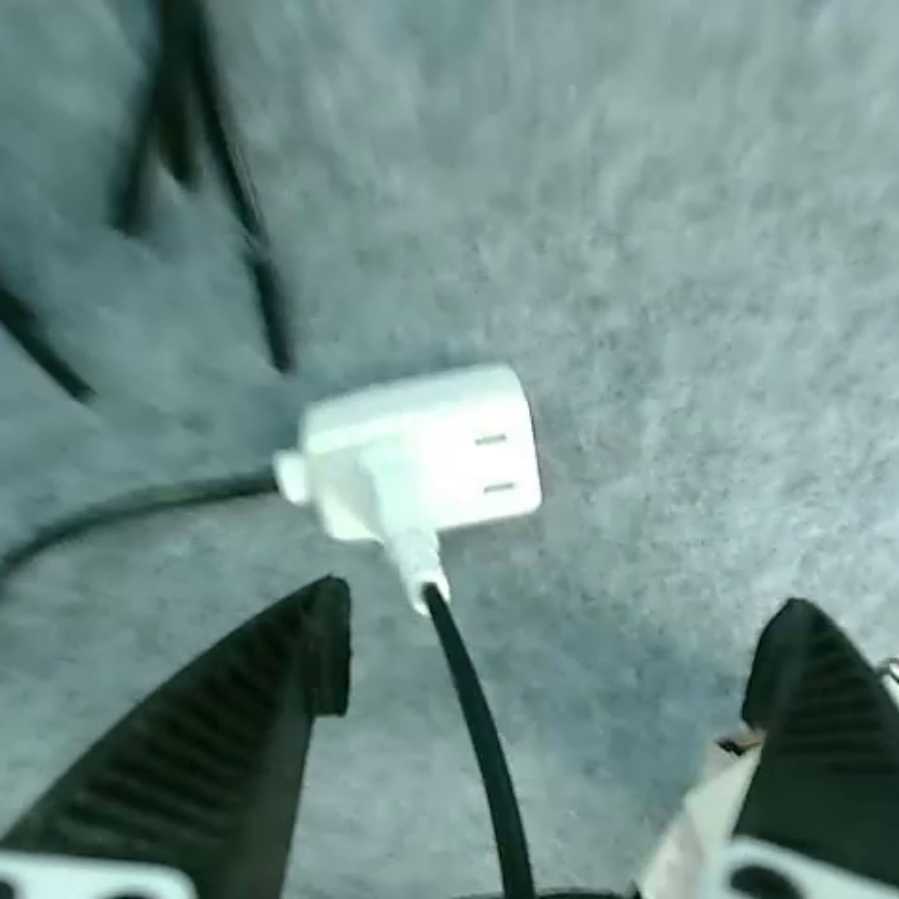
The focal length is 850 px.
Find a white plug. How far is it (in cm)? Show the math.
Position in the image: (406, 460)
Edges: (341, 540), (510, 368)
Size in pixels = sqrt((510 - 341)^2 + (540 - 368)^2) = 241 px
Physical size ≈ 5.5 cm
Distance = focal length * physical size / size in pixels = 850 * 5.5 / 241 = 19.4 cm
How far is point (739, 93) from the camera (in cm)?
16.5
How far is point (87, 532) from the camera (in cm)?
20.7
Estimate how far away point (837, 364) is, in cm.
19.6
